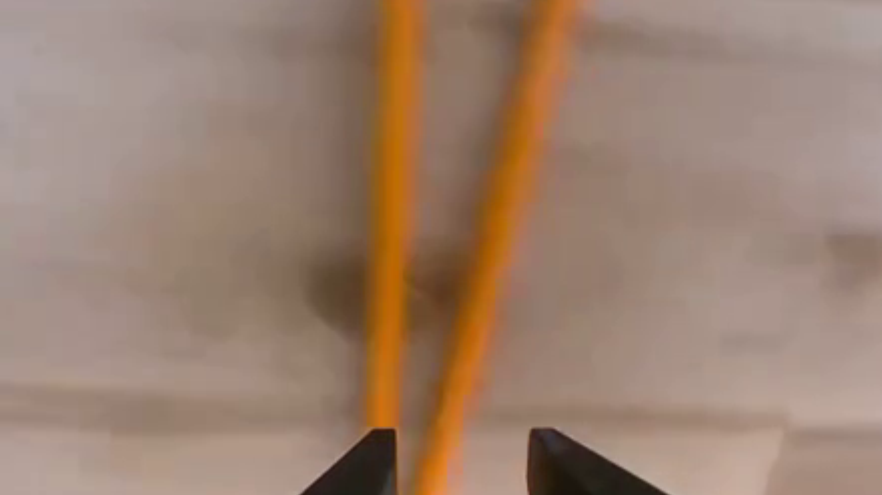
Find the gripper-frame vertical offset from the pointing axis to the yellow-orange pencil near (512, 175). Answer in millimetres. 41 millimetres up
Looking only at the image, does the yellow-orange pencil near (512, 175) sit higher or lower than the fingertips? Higher
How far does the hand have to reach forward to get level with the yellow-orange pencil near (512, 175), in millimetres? Approx. 34 millimetres
